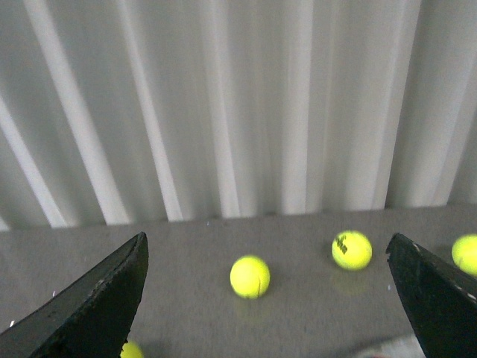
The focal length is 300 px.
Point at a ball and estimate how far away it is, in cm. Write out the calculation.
Pixel: (249, 272)
Edge pixels: (250, 255), (250, 298)
Apparent size = 298 − 255 = 43 px
Physical size ≈ 6.9 cm
Depth = focal length × physical size / apparent size = 300 × 6.9 / 43 = 48.1 cm
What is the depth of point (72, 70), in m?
0.526
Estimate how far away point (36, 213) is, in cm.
70.7
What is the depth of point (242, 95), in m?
0.564
